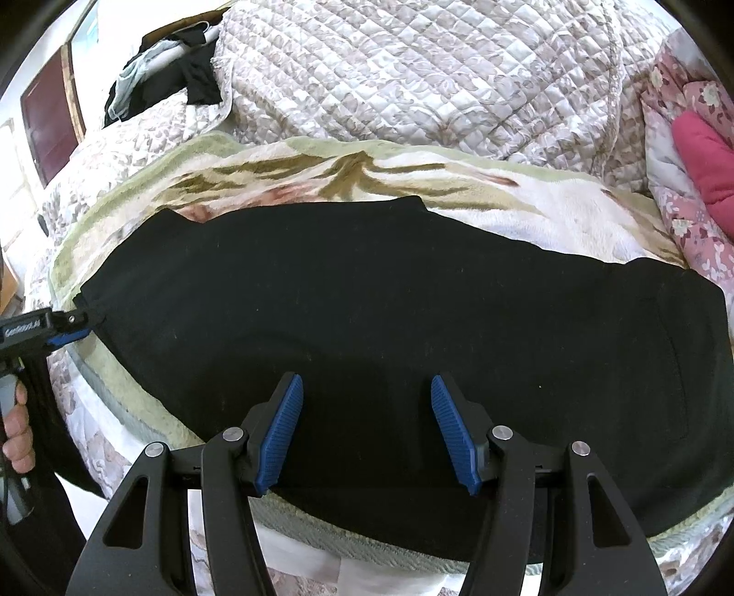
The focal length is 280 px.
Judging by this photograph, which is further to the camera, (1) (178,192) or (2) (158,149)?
(2) (158,149)

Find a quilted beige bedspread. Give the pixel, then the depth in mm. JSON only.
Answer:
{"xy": [413, 78], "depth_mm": 355}

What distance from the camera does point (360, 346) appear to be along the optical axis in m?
0.14

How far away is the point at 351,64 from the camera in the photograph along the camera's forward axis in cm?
37.0

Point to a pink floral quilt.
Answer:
[688, 151]

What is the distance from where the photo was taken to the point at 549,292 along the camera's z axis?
5.75 inches

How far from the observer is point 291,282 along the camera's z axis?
0.17 m

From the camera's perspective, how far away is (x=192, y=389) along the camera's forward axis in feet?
0.40

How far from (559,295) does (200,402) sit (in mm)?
211

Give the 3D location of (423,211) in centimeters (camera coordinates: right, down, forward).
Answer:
(4.8, -8.0, 22.1)

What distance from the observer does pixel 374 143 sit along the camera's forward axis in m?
0.39

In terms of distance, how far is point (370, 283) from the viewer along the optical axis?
0.541 feet

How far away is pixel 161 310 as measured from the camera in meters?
0.16

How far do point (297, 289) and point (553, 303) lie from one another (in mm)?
154

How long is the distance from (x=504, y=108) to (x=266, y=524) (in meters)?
0.53

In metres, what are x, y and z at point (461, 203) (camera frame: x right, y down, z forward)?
(0.093, -0.100, 0.247)

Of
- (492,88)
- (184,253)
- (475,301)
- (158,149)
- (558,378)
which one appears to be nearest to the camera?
(558,378)

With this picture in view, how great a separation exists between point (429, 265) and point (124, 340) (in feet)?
0.73

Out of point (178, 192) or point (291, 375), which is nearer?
point (291, 375)
